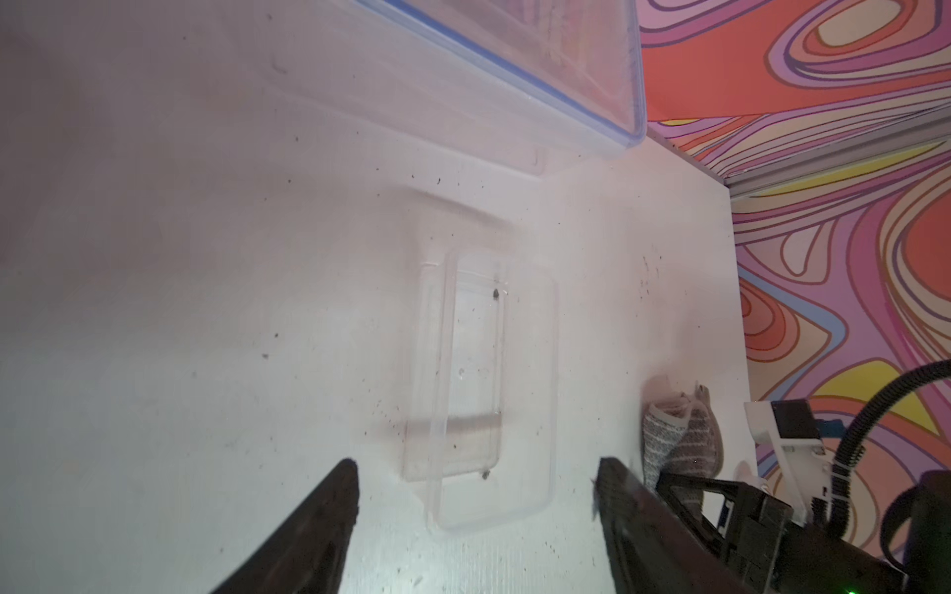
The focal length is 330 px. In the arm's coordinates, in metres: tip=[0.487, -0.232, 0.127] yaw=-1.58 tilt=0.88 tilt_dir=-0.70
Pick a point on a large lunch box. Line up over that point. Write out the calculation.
Large lunch box: at (515, 77)
Where the gripper would land: (356, 420)
Error right in the picture ≈ 0.039 m
Error up in the picture ≈ 0.155 m
Picture right, in the arm's axes = (cos(yaw), sin(yaw)) = (cos(-1.58), sin(-1.58)) = (-0.009, -1.000)
Picture up, in the arm's axes = (-sin(yaw), cos(yaw)) = (1.000, -0.009)
Move = error right · picture right + error up · picture up = 0.039 · (-0.009, -1.000) + 0.155 · (1.000, -0.009) = (0.155, -0.040) m
Goal = tip + move = (0.487, -0.232) + (0.155, -0.040) = (0.642, -0.272) m
Distance to move = √(0.155² + (-0.040)²) = 0.160 m
Lined up already (within 0.02 m)? 0.160 ≥ 0.02, so no
